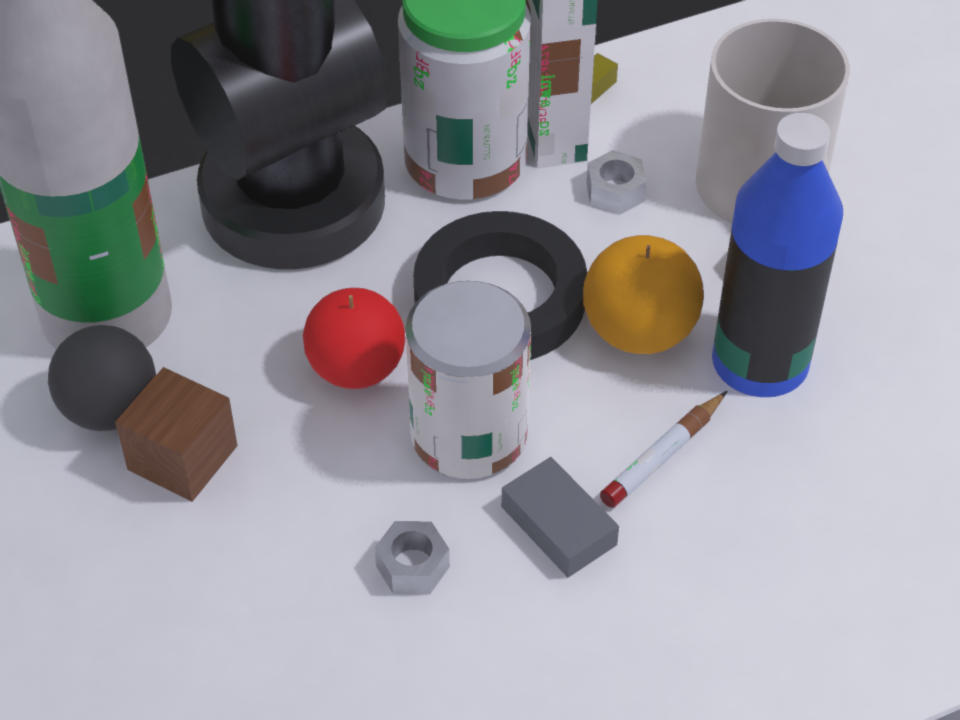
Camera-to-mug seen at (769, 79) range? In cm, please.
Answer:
128.3
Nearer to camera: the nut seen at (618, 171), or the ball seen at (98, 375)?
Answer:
ball
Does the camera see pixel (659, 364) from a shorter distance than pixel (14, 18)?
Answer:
nope
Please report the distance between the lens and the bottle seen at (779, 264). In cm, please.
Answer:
108.2
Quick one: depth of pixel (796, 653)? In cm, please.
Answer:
106.1
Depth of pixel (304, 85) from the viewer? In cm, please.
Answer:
115.4
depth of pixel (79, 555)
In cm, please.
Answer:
110.4
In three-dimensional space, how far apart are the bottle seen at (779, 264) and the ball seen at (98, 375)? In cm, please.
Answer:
41.6
